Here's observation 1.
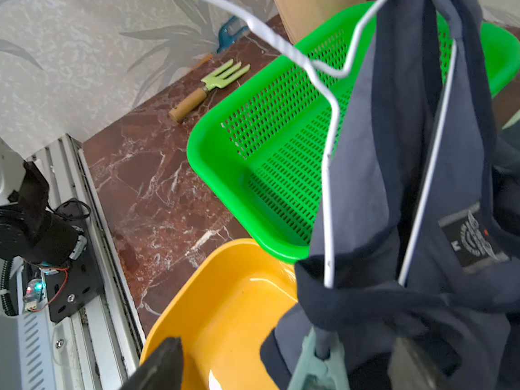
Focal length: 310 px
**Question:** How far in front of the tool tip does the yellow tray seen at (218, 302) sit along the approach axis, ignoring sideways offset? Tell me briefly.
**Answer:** 18.6 cm ahead.

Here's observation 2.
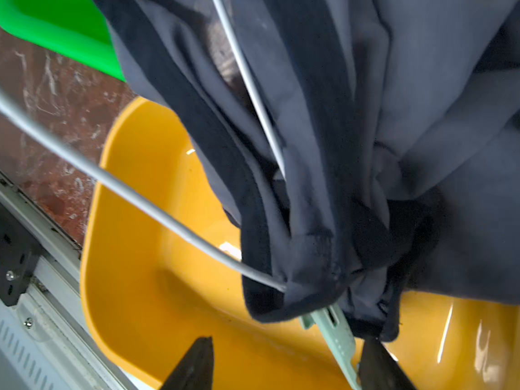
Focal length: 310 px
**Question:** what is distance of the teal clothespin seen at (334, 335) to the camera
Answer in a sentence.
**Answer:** The teal clothespin seen at (334, 335) sits about 14.9 cm away.

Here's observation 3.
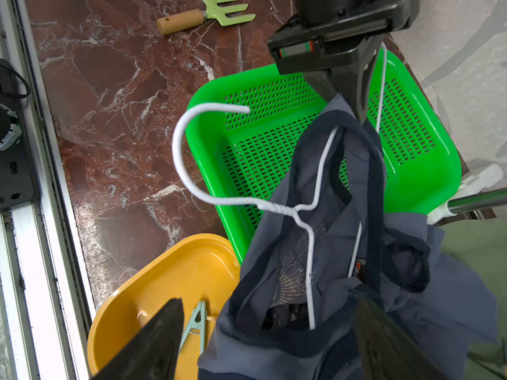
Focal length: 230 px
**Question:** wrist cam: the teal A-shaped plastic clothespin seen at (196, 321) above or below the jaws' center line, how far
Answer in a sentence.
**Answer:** Shift 19.0 cm down to line up.

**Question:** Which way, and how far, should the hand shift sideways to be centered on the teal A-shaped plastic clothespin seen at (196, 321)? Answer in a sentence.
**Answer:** That's 9.1 cm left.

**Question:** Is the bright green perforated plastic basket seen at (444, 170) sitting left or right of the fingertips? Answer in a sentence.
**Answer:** I'd say right.

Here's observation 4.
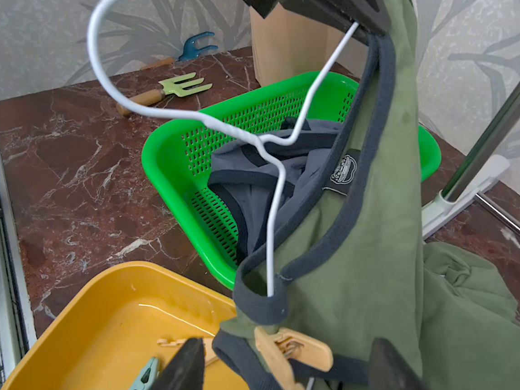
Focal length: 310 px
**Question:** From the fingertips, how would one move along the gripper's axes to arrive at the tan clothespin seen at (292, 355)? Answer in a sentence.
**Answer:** It needs 0.4 cm right, 8.1 cm down and 5.5 cm forward.

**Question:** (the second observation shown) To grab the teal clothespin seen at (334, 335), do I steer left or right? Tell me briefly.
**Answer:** Right for the teal clothespin seen at (334, 335).

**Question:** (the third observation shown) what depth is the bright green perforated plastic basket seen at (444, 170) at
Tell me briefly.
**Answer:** Approximately 36.0 cm.

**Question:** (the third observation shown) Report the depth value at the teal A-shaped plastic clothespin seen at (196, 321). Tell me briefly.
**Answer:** Approximately 28.6 cm.

